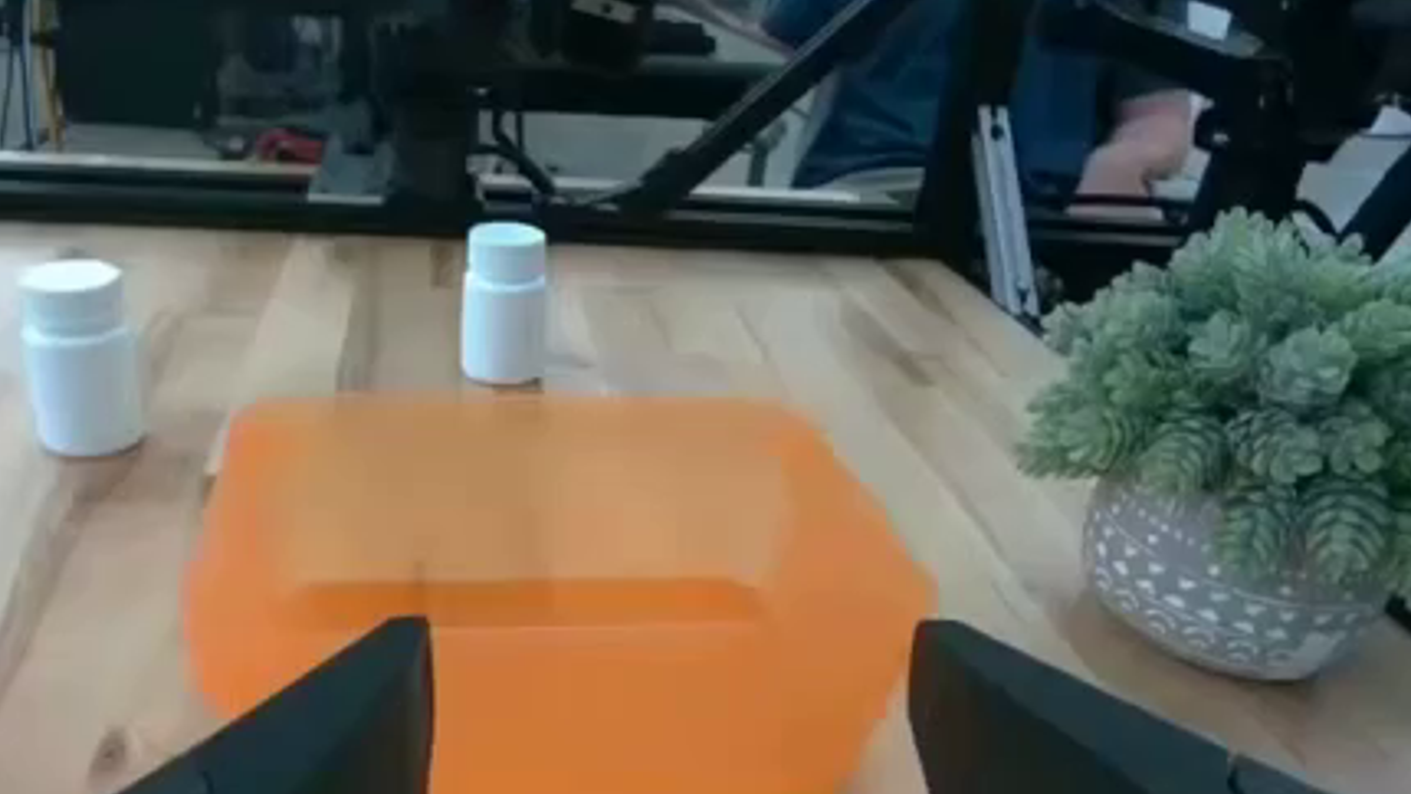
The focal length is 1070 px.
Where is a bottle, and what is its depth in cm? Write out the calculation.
Pixel: (80, 336)
Edge pixels: (74, 259), (89, 452)
Size in pixels = √((89 − 74)² + (452 − 259)²) = 194 px
True size ≈ 7.7 cm
Depth = focal length × true size / size in pixels = 1070 × 7.7 / 194 = 42.5 cm
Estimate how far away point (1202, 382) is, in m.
0.32
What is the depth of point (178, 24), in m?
0.95
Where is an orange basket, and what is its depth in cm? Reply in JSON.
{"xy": [671, 588], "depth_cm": 37.6}
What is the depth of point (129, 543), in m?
0.39
